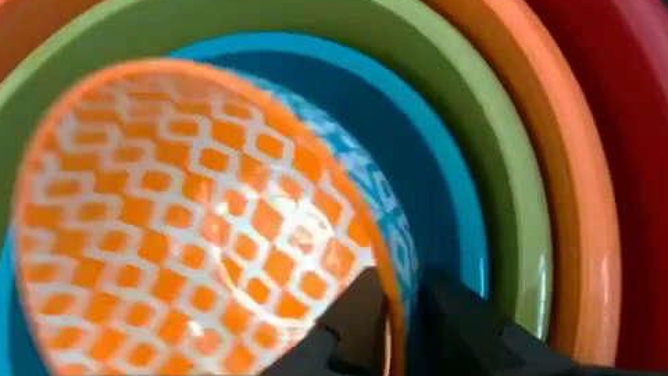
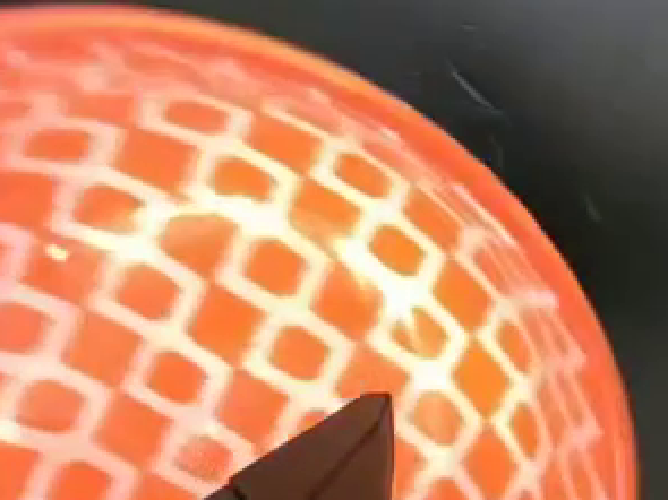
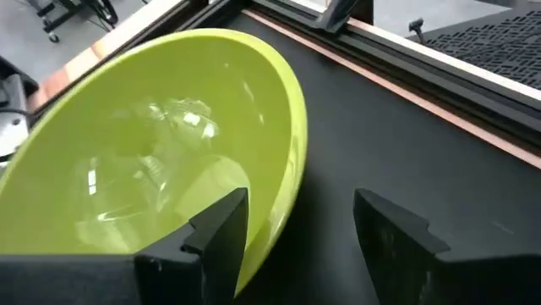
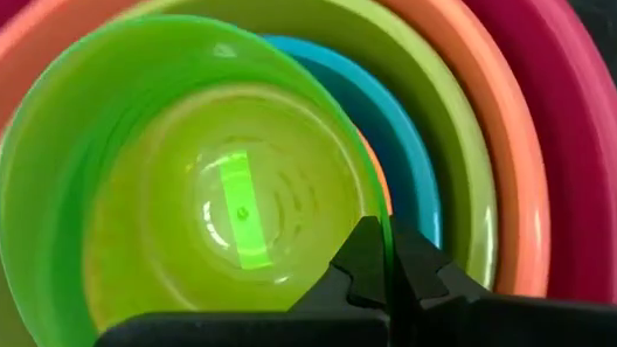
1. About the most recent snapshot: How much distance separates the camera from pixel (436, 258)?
3.0 in.
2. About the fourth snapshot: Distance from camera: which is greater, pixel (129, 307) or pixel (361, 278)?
Pixel (129, 307).
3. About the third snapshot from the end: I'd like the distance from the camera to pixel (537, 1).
5.6 in.
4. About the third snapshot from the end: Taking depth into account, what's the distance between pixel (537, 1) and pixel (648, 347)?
3.0 in.
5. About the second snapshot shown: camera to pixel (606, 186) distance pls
5.7 in.
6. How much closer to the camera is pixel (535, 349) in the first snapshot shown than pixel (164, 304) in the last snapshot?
3.4 in.
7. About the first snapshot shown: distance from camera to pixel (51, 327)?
5.2 in.
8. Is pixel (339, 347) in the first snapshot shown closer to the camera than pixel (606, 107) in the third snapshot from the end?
Yes.
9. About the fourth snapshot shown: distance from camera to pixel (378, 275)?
2.7 in.
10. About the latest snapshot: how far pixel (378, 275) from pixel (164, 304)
4.3 in.
